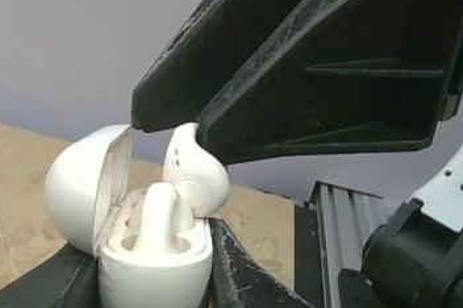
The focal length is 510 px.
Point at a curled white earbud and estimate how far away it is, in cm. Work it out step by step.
Position in the image: (194, 171)
Endpoints: (171, 138), (217, 209)
Size in the image = sqrt((217 - 171)^2 + (209 - 138)^2) = 85 px
Real size ≈ 2.2 cm
Distance from the camera = focal length * real size / size in the image = 510 * 2.2 / 85 = 13.2 cm
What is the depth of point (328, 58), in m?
0.142
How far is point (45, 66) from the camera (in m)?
0.748
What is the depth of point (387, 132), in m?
0.161
